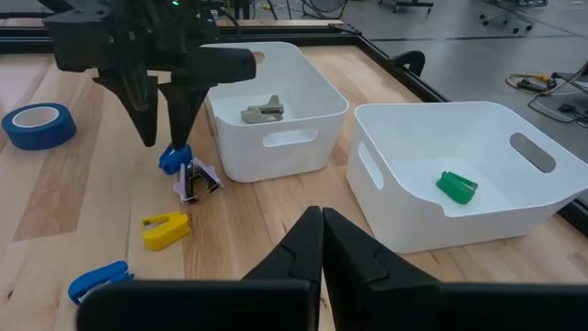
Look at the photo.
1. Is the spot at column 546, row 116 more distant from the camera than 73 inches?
Yes.
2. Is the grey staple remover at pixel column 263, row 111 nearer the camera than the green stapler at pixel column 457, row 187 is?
No.
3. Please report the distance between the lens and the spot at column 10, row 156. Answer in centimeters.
Maybe 32.7 centimeters.
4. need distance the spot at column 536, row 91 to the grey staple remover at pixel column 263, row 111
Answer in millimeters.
They're about 3249 millimeters apart.
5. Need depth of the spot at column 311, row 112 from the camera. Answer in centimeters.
Looks like 40.0 centimeters.
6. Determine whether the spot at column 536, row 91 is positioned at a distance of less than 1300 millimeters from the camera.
No.
